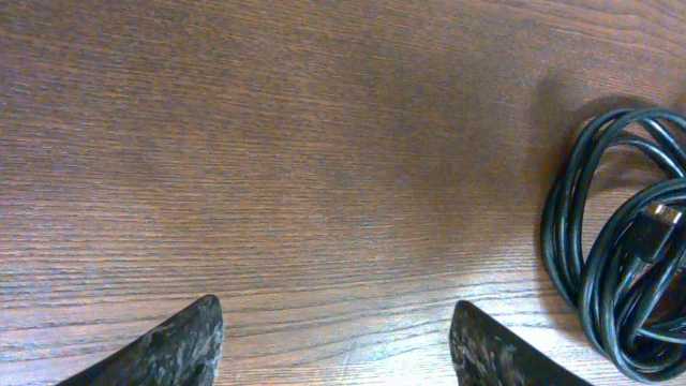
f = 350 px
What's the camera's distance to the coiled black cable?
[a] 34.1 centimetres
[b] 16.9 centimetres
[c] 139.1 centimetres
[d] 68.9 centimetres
[b]
